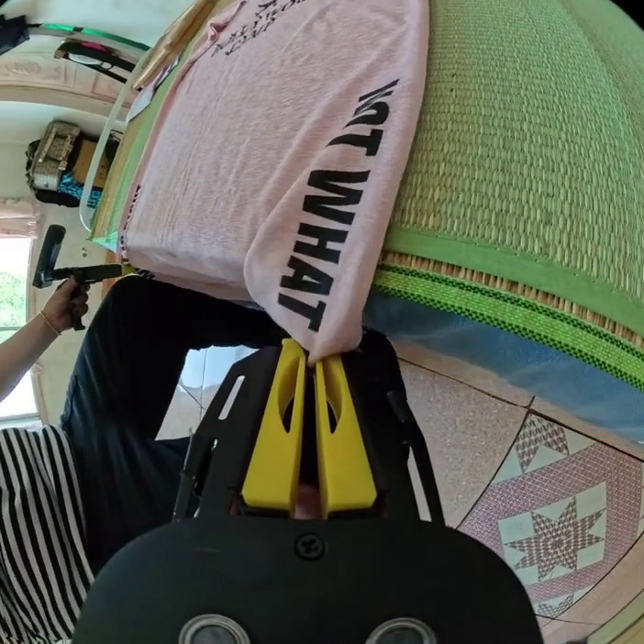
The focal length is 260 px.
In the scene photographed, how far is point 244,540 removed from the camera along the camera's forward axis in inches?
1.56

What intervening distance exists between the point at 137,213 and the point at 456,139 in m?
0.54

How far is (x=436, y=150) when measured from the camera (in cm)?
12.0

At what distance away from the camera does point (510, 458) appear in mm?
511

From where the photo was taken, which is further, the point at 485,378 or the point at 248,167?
the point at 485,378

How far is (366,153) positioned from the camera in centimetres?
12.9

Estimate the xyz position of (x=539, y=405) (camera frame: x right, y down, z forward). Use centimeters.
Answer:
(55.0, 19.0, 48.6)

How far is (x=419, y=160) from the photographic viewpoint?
12.5cm

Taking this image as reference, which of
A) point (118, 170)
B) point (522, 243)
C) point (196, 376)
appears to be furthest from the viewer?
point (196, 376)

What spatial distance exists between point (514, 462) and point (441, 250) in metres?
0.71

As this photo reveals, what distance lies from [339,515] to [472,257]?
11.9cm

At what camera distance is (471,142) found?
109mm

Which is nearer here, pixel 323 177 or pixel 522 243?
pixel 522 243

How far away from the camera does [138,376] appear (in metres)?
0.48

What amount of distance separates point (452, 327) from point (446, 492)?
73.8 centimetres

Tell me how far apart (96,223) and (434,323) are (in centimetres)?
132.9

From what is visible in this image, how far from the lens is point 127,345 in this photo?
1.575ft

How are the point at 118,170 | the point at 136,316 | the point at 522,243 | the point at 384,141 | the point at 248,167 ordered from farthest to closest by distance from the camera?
the point at 118,170, the point at 136,316, the point at 248,167, the point at 384,141, the point at 522,243

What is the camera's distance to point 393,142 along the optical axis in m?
0.12

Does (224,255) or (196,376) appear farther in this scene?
(196,376)

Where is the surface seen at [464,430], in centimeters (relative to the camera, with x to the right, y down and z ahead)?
(39.1, 28.4, 59.4)

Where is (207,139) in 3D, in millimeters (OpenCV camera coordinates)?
(-143, -240, 268)

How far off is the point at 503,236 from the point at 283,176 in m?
0.15
